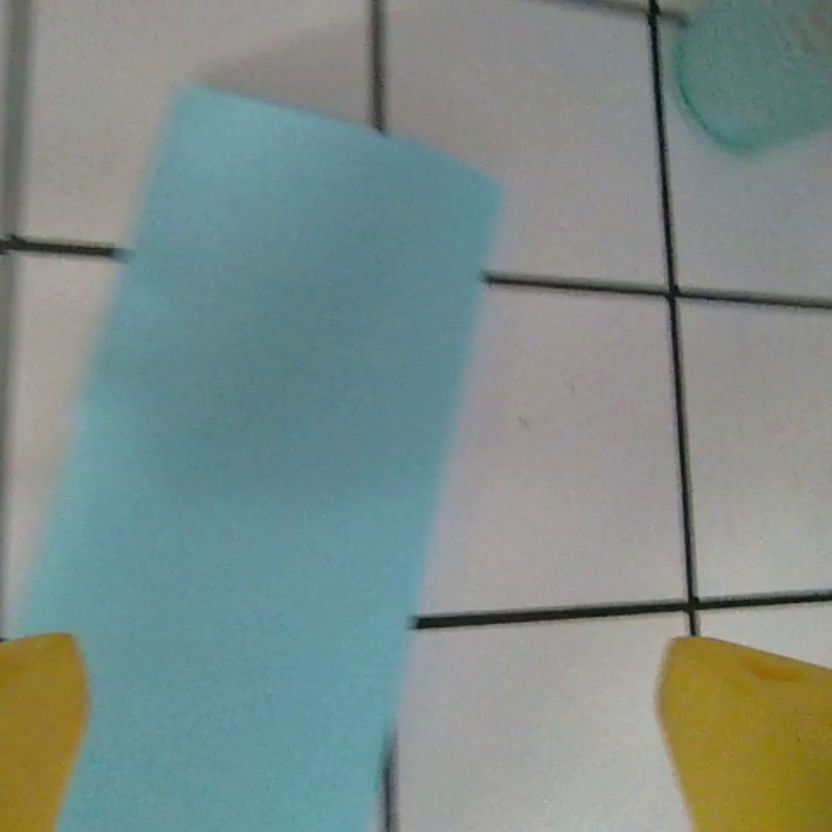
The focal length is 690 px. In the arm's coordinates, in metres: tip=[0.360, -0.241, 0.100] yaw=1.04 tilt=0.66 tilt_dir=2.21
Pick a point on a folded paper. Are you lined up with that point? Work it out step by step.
Folded paper: at (278, 468)
Where the gripper would land if it went straight down: (268, 595)
Error right in the picture ≈ 0.002 m
Error up in the picture ≈ 0.034 m
Picture right, in the arm's axes = (cos(yaw), sin(yaw)) = (cos(1.04), sin(1.04)) = (0.506, 0.862)
Picture up, in the arm's axes = (-sin(yaw), cos(yaw)) = (-0.862, 0.506)
Move = error right * picture right + error up * picture up = 0.002 * (0.506, 0.862) + 0.034 * (-0.862, 0.506) = (-0.028, 0.019) m
Target = tip + move = (0.360, -0.241) + (-0.028, 0.019) = (0.332, -0.222) m
Distance to move = sqrt((-0.028)^2 + 0.019^2) = 0.034 m
Lined up (within 0.02 m)? 0.034 >= 0.02, so no
